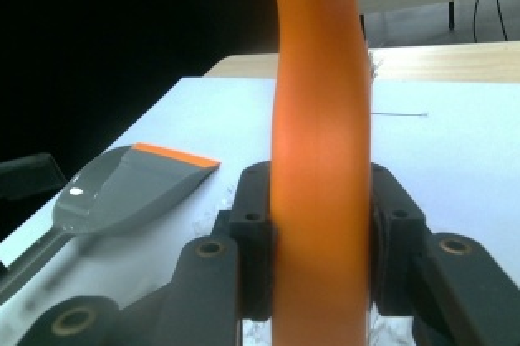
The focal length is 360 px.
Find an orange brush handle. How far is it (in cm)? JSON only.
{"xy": [318, 197], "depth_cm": 7.9}
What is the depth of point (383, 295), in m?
0.079
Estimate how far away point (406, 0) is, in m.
1.376
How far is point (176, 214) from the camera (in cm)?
36.7
